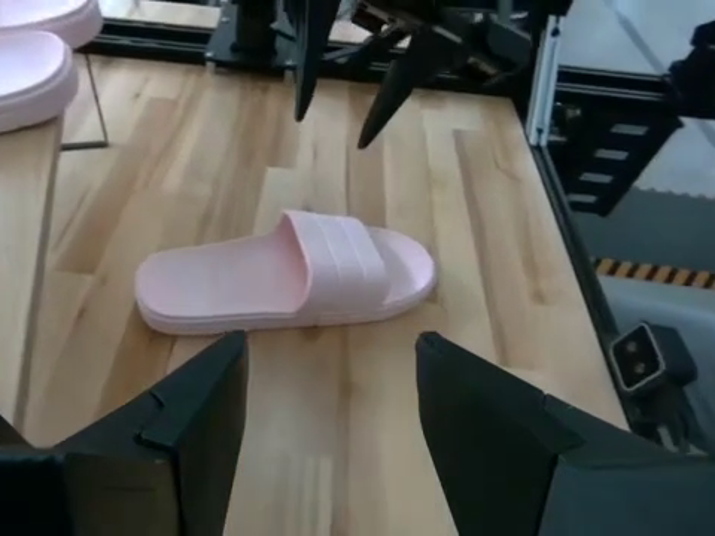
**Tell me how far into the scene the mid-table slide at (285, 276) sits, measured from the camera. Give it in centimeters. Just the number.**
41.6

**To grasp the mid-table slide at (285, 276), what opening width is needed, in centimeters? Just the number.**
9.9

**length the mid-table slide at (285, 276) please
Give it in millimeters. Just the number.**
255

